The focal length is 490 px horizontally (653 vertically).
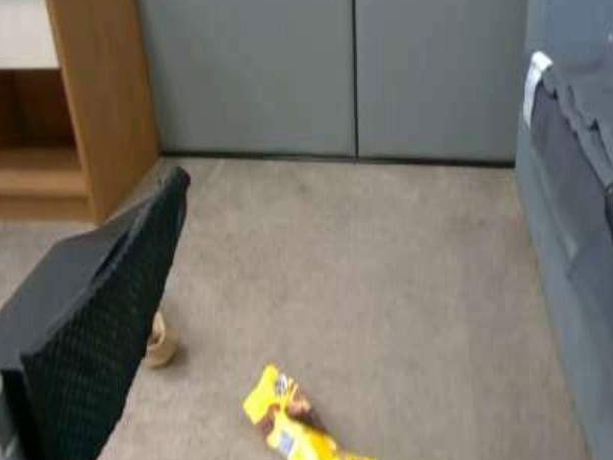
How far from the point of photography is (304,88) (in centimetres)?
122.0

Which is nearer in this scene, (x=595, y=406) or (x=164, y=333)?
(x=595, y=406)

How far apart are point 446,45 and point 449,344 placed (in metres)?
0.582

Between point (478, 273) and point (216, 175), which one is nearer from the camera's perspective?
point (478, 273)

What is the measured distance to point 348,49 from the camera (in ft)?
3.801

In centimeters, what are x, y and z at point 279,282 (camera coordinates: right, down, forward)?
(-4.6, 7.3, 90.5)

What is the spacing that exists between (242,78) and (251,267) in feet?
1.500

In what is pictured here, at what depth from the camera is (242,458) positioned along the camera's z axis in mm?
639

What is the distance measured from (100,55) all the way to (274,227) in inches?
18.73

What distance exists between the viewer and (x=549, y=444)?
1.942ft

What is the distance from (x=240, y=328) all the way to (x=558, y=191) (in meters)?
0.514

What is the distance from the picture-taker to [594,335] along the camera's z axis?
1.383 ft

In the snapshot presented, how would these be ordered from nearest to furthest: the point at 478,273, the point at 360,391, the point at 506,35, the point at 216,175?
the point at 360,391, the point at 478,273, the point at 506,35, the point at 216,175

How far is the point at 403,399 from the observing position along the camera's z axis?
672 millimetres

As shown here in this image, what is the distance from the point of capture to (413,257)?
0.917 metres

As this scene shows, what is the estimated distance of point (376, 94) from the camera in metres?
1.179

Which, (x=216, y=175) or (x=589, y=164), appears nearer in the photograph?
(x=589, y=164)

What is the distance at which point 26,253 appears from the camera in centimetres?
108.5

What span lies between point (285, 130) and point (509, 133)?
1.831 ft

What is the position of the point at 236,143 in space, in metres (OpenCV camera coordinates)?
(-0.182, -0.170, 1.324)

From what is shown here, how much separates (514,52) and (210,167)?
0.782 meters

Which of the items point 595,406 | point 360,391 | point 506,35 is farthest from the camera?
point 506,35

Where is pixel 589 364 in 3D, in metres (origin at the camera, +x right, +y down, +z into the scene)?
(0.284, 0.102, 0.465)
